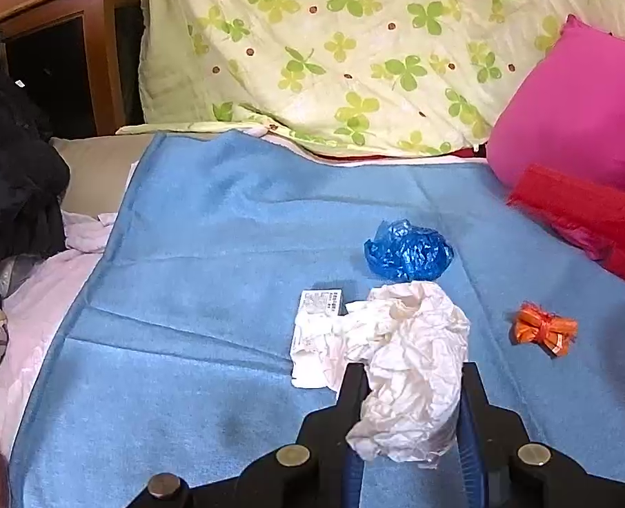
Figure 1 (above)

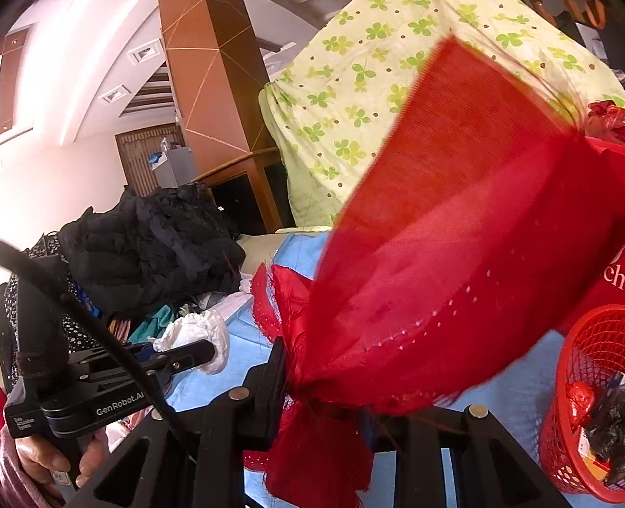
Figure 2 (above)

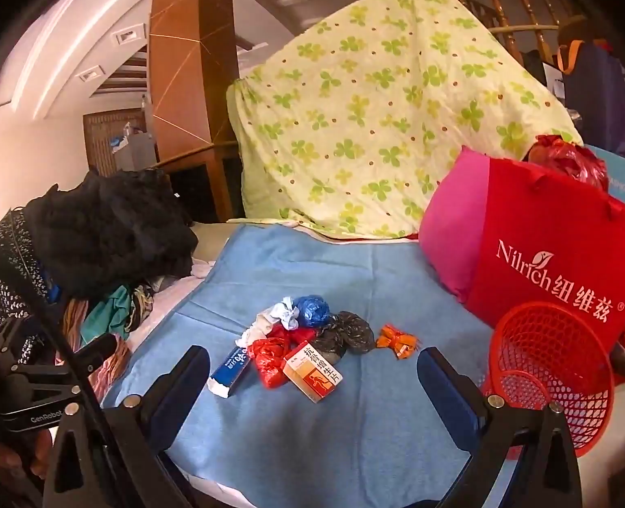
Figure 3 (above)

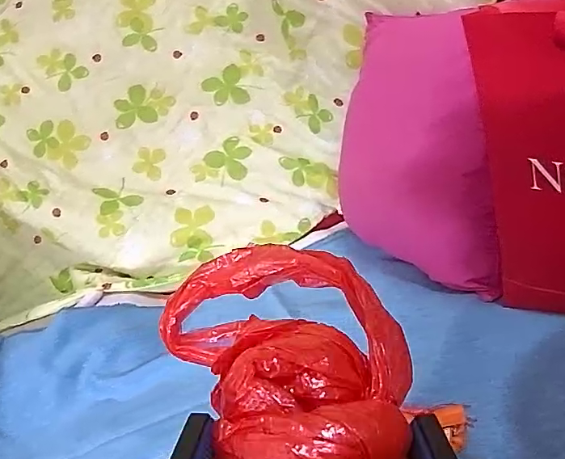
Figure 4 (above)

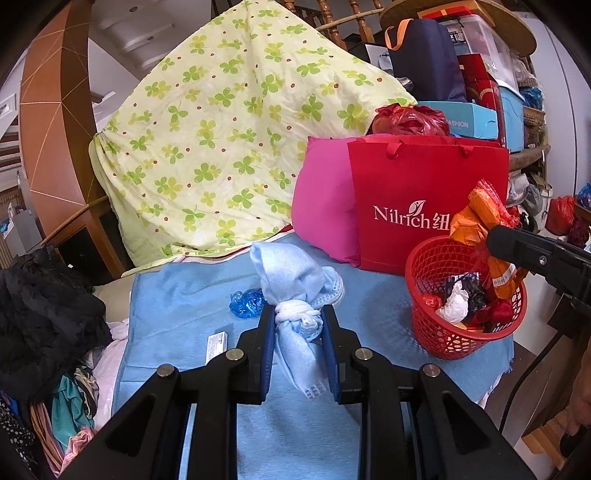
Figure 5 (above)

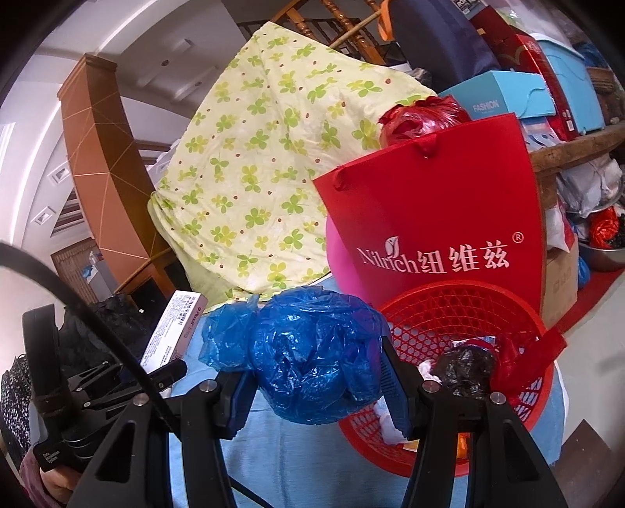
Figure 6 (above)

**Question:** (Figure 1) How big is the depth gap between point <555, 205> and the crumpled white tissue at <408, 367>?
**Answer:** Point <555, 205> is 36mm farther back.

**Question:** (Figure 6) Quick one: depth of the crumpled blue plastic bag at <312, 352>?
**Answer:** 90mm, roughly.

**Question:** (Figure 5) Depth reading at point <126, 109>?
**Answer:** About 738mm from the camera.

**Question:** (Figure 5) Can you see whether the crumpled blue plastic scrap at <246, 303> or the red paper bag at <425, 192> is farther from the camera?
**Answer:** That would be the crumpled blue plastic scrap.

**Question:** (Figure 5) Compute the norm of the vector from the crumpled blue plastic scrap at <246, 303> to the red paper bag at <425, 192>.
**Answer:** approx 446mm

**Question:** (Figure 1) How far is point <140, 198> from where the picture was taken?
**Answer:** Roughly 681mm.

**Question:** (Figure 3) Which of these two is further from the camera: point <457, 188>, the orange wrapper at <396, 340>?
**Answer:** My answer is point <457, 188>.

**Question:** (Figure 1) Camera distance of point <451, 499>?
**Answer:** 282mm or so.

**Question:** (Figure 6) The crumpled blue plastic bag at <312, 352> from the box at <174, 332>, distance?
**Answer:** roughly 177mm

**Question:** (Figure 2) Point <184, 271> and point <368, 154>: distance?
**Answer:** The distance is about 835mm.

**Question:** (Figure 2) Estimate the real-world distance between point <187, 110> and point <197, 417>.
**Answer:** About 1466mm, straight-line.

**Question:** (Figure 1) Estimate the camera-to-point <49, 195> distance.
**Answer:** Maybe 640mm.

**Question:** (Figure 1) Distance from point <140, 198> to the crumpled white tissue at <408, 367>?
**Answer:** 675mm or so.

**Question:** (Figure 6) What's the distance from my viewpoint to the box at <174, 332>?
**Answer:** Looks like 199mm.

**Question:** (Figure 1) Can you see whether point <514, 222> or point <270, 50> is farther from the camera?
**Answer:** Point <270, 50>, it's more distant.

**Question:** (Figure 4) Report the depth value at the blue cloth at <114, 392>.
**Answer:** I'd say 655mm.

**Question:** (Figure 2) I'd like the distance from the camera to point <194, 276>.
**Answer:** Roughly 737mm from the viewpoint.

